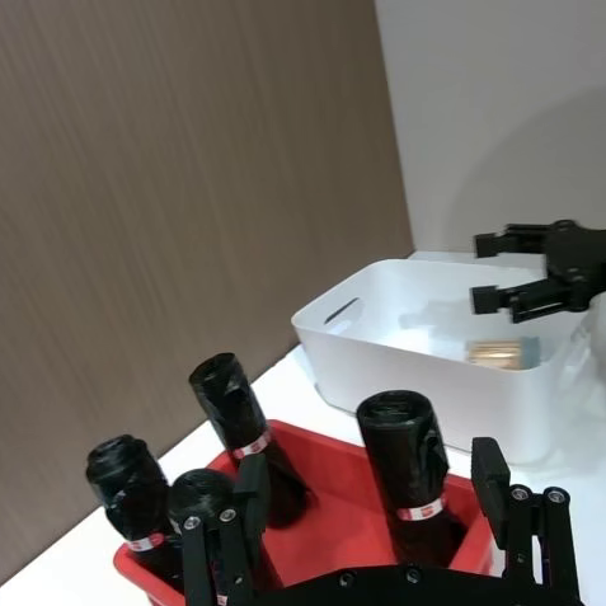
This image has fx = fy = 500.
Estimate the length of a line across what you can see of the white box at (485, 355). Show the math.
True span ≈ 31.4 cm
Opposite edges: (318, 298), (582, 389)
Span in the image = √((582 - 318)² + (389 - 298)²) = 279 px
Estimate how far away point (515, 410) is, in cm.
43.4
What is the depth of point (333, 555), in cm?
40.8
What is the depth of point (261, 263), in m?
0.686
